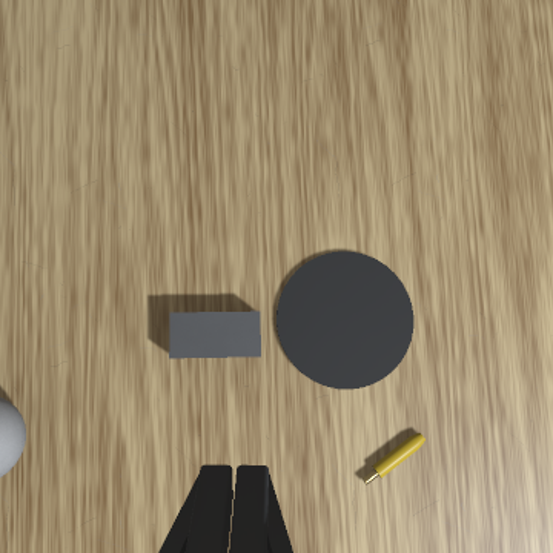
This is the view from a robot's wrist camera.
Test item: indicate whether the coaster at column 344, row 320 is located left or right of the gripper. Tell me briefly. I'm going with right.
Along the tool's pointing axis, how far past the tip is the block? Tell me briefly. 24.1 centimeters in the pointing direction.
How far apart are the jaw tips and the plug? Tell me briefly. Around 29.6 centimeters to the plug.
Lining up with point column 295, row 109 — what's the left/right and up/down move for the gripper? Reply in plain English. 2.3 centimeters to the right and 3.6 centimeters up in the gripper frame.
What distance is point column 446, row 178 from the robot's fingertips? Tell me briefly. 35.4 centimeters in a straight line.
Distance and direction, both horizontal and vertical, from the gripper's aim to point column 26, row 484? Tell me briefly. Go 16.0 centimeters to the left and 19.5 centimeters down.
if the hand moves 10 centimeters straight ahead, does it still fall short of the coaster
Yes or no? Yes
